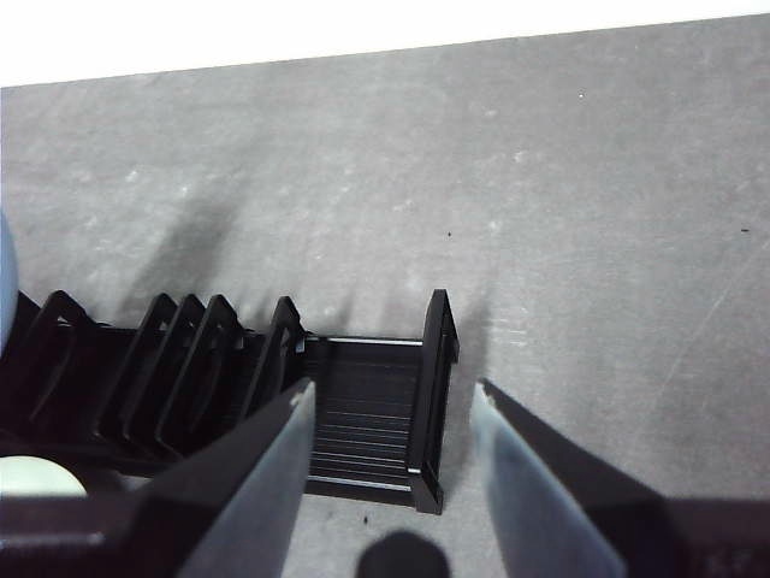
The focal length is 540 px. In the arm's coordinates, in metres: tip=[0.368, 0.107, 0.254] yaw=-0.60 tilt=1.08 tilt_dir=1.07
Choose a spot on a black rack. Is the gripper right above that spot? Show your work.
Black rack: pixel (161, 406)
Where the gripper would land: below the picture
Offset right in the picture ≈ -0.182 m
Offset up in the picture ≈ 0.102 m
Picture right, in the arm's axes = (cos(yaw), sin(yaw)) = (cos(-0.60), sin(-0.60)) = (0.825, -0.565)
Picture up, in the arm's axes = (-sin(yaw), cos(yaw)) = (0.565, 0.825)
Move = offset right * picture right + offset up * picture up = -0.182 * (0.825, -0.565) + 0.102 * (0.565, 0.825) = (-0.093, 0.187) m
New position = tip + move = (0.368, 0.107) + (-0.093, 0.187) = (0.275, 0.294) m
Distance to move = sqrt((-0.093)^2 + 0.187^2) = 0.209 m
Lined up (within 0.02 m)? 0.209 >= 0.02, so no
